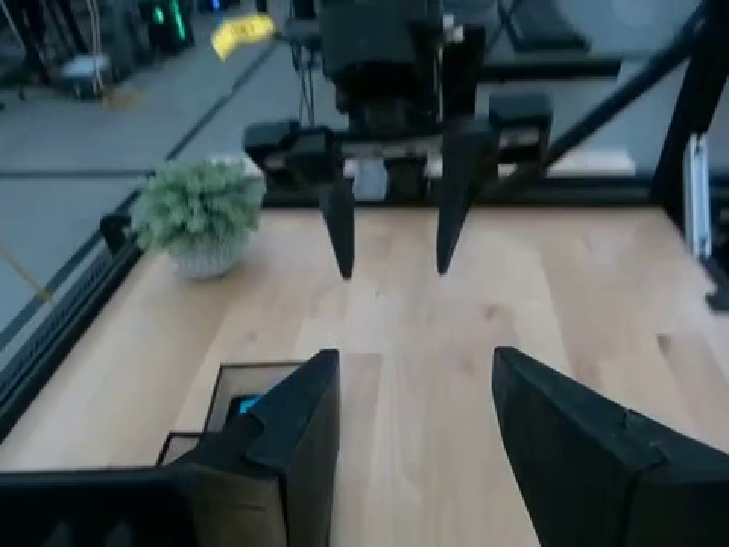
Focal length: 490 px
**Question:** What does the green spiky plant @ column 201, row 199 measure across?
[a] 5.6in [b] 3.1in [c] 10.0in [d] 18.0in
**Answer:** a

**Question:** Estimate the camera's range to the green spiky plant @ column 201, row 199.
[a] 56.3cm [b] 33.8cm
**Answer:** a

